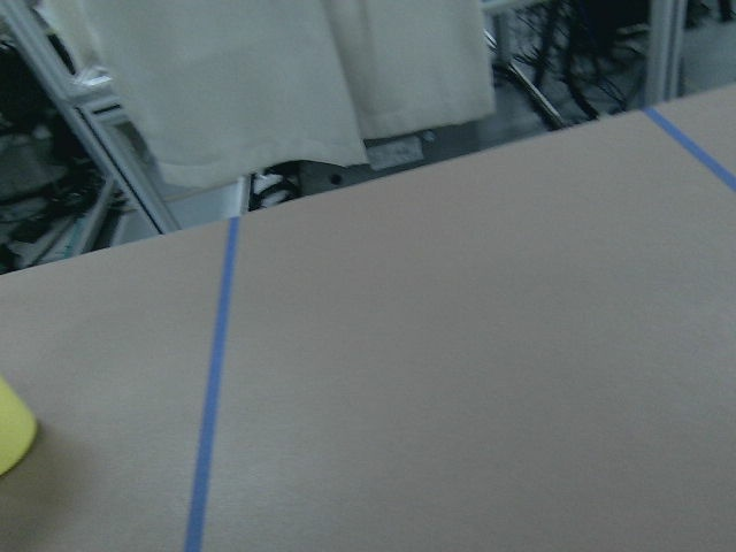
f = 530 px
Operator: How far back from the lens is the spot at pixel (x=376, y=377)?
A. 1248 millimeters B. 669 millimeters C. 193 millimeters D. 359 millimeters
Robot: D
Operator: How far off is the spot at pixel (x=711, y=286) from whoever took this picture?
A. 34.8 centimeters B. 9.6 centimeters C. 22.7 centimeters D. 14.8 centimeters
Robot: A
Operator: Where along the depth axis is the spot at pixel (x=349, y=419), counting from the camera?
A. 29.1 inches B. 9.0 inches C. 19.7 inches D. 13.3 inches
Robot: D
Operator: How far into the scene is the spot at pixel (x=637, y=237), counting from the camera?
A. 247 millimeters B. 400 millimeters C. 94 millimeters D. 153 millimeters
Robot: B
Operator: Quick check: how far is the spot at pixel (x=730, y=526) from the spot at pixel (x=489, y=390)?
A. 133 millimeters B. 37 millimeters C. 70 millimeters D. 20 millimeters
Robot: A
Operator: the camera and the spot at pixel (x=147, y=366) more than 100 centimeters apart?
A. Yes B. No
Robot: B
